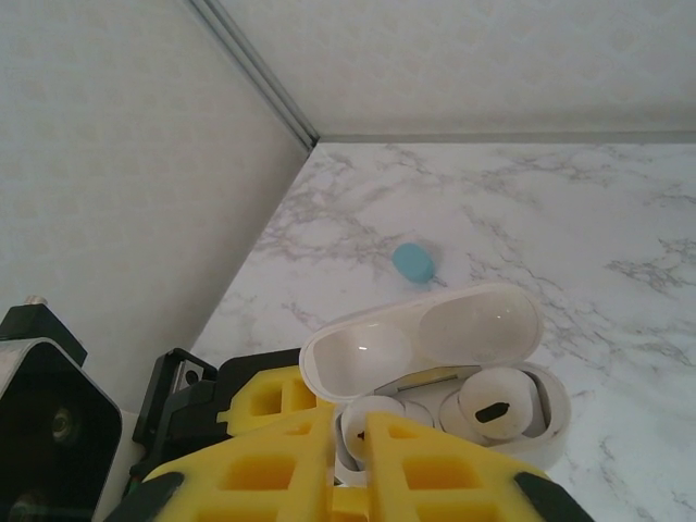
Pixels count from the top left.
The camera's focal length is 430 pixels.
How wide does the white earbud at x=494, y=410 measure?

Probably around 16 mm.

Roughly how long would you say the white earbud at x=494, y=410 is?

close to 23 mm

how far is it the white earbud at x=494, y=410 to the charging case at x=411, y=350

23 mm or so.

